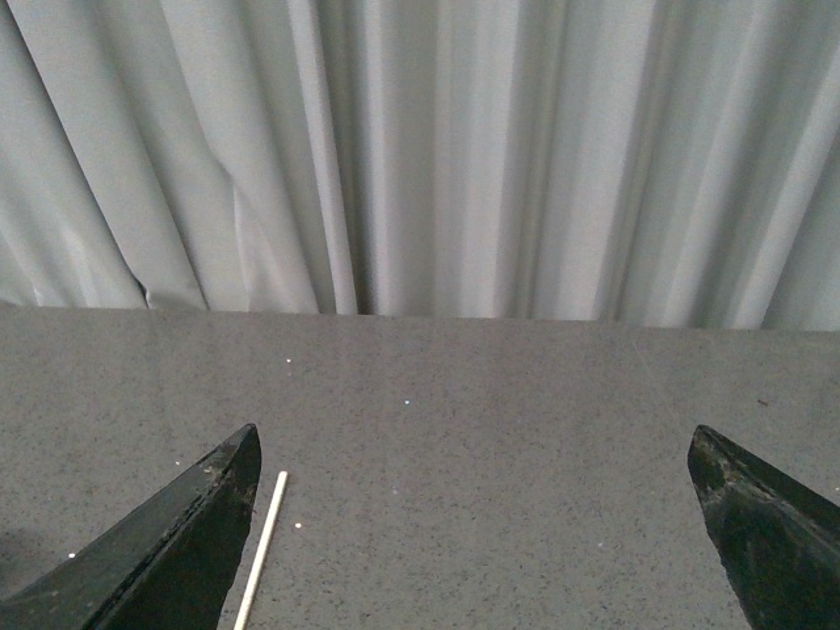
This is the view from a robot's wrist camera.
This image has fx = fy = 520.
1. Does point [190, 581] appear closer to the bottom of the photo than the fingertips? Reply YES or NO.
YES
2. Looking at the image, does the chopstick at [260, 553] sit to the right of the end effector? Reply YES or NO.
NO
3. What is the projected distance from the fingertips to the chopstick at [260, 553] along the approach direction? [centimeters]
17.4cm
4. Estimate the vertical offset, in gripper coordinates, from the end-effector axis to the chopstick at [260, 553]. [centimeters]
27.7cm down
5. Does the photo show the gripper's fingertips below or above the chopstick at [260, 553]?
above
